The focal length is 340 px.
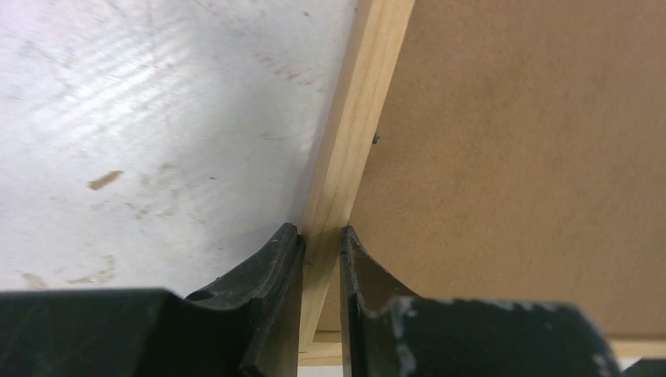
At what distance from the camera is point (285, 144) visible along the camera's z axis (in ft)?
0.450

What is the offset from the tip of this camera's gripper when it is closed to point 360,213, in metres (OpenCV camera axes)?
(0.018, -0.008, 0.006)

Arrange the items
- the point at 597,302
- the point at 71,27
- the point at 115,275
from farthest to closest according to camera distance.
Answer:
the point at 597,302
the point at 115,275
the point at 71,27

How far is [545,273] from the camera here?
20.3 centimetres

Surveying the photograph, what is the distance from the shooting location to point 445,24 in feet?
0.440

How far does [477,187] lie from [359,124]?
0.075 metres

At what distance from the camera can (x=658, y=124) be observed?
0.601 ft

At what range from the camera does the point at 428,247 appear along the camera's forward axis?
0.172 m

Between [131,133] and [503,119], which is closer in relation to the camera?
[131,133]

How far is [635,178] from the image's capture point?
7.65 inches

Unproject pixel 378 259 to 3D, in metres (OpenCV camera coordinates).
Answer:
(0.023, 0.033, 0.167)

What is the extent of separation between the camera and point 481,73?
5.71 inches

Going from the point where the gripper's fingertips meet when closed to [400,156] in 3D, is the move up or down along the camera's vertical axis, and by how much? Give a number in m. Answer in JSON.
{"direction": "up", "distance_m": 0.033}

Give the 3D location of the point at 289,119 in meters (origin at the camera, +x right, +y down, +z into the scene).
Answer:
(-0.016, -0.029, 0.134)

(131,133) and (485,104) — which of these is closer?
(131,133)

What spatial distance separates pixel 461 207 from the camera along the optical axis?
0.169 m

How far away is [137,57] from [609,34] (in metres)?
0.199

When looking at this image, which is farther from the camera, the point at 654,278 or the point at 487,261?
the point at 654,278

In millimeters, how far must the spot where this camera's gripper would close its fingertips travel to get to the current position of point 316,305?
34

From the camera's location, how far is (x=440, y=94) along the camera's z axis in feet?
0.471

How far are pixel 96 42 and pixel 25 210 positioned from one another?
0.066 metres

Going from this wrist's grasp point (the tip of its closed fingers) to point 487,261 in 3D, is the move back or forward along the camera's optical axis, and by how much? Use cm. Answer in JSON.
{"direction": "forward", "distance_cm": 3.7}

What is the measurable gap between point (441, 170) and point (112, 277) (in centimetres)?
15.0

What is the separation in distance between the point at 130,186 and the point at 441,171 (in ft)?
0.429

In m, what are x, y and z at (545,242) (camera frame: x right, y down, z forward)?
(0.123, 0.028, 0.193)

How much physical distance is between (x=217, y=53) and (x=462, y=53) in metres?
0.097

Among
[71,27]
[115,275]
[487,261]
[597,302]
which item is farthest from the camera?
[597,302]
